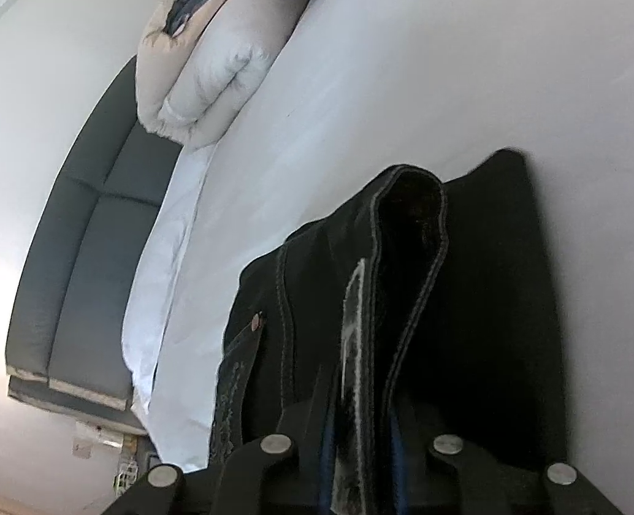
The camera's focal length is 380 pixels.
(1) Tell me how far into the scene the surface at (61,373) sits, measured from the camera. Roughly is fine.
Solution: 122 centimeters
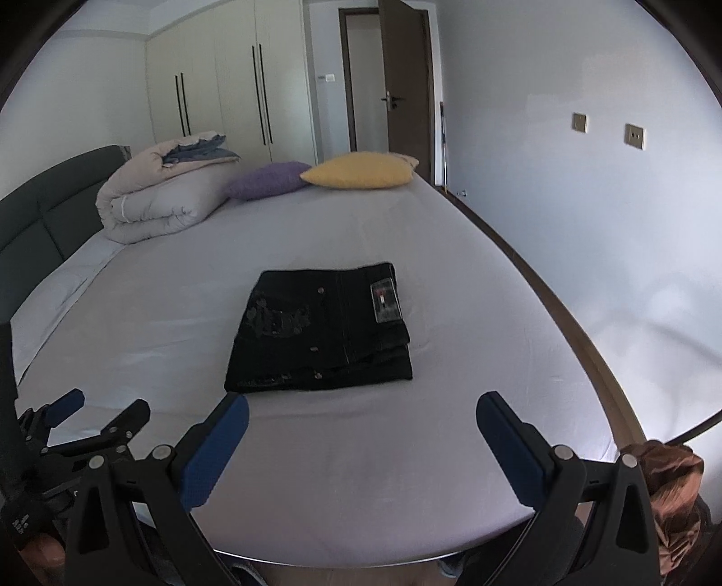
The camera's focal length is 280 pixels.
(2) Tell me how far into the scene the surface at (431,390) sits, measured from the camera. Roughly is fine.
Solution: 34 centimeters
